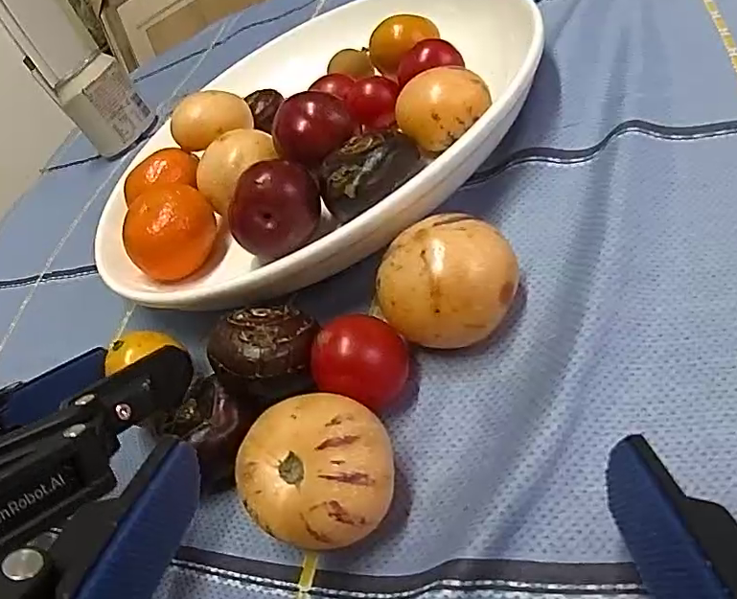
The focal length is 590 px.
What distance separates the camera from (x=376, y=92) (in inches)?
10.47

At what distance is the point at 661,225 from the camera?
0.178 m

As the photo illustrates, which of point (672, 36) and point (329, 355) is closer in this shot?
point (329, 355)

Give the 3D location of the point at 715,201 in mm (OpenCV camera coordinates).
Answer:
(118, -33, 174)

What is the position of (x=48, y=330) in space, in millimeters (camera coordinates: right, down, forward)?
(-210, 21, 345)

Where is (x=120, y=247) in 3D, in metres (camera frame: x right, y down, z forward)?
(-0.131, -0.027, 0.291)

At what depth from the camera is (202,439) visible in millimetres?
185

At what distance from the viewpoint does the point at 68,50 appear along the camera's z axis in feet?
4.596

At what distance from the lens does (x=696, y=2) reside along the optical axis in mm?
252

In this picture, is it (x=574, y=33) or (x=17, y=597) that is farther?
(x=574, y=33)

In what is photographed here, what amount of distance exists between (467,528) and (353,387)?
53 mm

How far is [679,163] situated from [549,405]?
0.108 m

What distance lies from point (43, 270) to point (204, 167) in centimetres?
23.0

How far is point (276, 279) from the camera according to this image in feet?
0.654

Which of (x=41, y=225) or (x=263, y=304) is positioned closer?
(x=263, y=304)

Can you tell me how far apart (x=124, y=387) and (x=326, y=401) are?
72 millimetres

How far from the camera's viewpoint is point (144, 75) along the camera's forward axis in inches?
25.93

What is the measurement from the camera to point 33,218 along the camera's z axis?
1.642 ft

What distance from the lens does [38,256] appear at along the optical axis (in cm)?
43.6

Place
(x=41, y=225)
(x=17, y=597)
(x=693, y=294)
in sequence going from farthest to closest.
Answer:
1. (x=41, y=225)
2. (x=693, y=294)
3. (x=17, y=597)

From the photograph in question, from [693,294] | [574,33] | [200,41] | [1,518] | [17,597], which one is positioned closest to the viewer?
[17,597]

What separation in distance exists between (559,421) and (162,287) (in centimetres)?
18.9

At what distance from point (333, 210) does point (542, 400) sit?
4.49 inches
